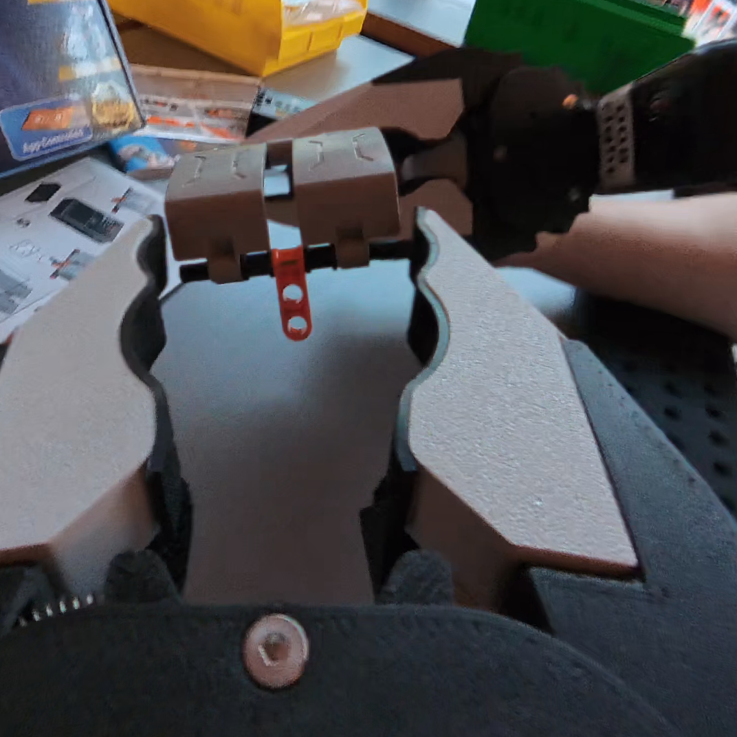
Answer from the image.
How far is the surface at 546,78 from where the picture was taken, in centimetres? 23.6
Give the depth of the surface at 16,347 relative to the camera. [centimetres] 8.4
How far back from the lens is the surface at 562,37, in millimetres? 710
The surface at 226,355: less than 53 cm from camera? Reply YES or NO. YES
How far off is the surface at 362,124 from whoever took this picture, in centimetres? 21.3
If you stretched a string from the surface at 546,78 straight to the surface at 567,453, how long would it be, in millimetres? 215
